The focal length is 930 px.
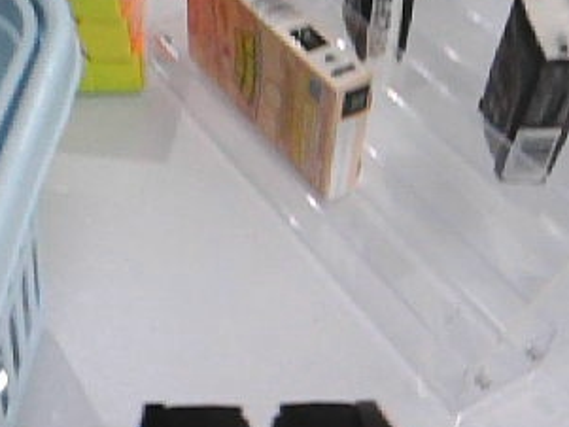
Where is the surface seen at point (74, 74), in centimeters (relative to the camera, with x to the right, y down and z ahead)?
(-7.3, -4.8, 32.0)

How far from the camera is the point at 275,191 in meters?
0.52

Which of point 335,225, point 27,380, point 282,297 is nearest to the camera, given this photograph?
point 27,380

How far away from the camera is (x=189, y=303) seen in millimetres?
468

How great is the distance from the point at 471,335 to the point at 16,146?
269mm

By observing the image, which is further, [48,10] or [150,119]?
[150,119]

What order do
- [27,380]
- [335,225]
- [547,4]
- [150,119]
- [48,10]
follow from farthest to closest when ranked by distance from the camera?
1. [150,119]
2. [335,225]
3. [27,380]
4. [547,4]
5. [48,10]

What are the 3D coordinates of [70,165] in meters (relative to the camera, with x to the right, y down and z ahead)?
(-0.123, -0.028, 0.531)

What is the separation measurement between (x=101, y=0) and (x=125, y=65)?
4.9cm

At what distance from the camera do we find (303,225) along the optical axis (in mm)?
507

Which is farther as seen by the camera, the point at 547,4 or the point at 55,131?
the point at 547,4

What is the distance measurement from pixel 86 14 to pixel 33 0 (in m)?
0.20

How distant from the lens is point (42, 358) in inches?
17.34

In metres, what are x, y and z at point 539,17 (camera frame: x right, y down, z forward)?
(0.105, -0.081, 0.393)

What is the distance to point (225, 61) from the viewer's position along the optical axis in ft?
1.79

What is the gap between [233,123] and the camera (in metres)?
0.56

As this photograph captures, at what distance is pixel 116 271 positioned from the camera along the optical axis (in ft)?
1.57

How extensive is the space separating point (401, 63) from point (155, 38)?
0.18 meters

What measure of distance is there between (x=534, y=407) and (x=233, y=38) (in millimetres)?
254

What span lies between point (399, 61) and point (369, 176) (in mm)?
75

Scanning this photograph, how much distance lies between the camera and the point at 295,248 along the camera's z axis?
0.50 metres

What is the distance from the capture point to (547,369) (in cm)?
45.3

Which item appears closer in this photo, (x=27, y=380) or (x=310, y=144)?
(x=27, y=380)
